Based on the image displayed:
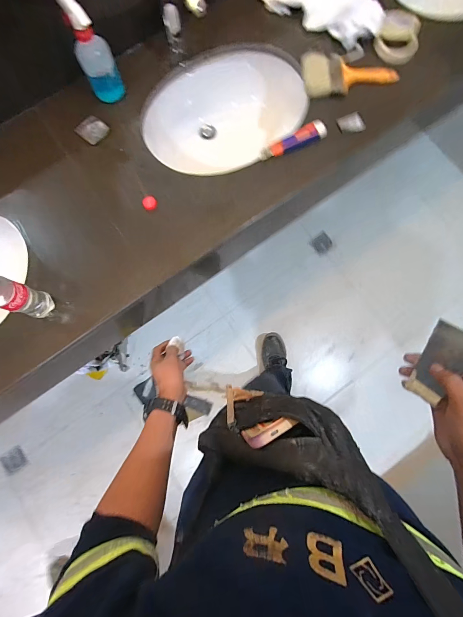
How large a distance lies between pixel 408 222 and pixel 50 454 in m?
2.08

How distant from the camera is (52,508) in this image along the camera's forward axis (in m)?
1.41

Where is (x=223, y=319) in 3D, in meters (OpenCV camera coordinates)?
(-0.039, 0.052, 1.458)

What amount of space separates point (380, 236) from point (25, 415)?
1895mm

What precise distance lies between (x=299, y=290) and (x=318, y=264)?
0.546ft

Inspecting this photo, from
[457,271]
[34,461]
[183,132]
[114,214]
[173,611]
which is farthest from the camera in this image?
[457,271]

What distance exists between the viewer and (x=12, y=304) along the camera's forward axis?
0.52m

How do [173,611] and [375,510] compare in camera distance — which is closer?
[173,611]

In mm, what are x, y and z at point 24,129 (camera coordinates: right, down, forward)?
(-505, -438, 721)

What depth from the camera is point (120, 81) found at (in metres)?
0.70

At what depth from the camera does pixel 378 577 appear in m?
0.19

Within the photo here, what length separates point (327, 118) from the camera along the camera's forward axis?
2.345ft

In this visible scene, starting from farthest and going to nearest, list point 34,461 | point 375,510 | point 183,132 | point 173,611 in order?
1. point 34,461
2. point 183,132
3. point 375,510
4. point 173,611

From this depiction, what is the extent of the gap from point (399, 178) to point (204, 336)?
48.61 inches

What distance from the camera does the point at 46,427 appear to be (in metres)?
1.37

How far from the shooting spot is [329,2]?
2.432 ft

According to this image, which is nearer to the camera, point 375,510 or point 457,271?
point 375,510

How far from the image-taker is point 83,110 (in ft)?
2.37

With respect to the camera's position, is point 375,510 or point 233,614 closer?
point 233,614

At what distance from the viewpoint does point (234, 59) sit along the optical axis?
0.79 metres

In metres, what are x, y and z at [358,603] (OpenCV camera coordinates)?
(0.074, 0.173, 0.173)

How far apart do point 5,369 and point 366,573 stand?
2.450ft

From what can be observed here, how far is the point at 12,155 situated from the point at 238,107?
24.40 inches
